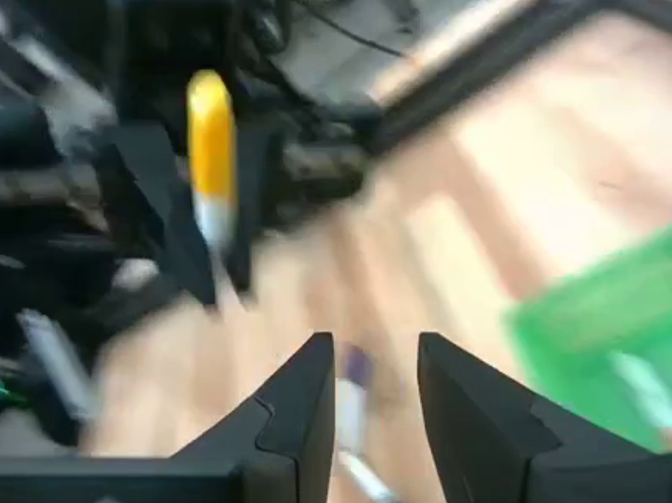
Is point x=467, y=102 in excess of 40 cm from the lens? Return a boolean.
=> true
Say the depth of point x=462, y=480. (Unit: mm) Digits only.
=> 79
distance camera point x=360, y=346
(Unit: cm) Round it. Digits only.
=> 42
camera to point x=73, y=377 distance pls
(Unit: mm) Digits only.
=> 611
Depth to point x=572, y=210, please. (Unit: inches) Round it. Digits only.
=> 15
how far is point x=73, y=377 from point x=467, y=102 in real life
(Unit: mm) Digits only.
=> 570
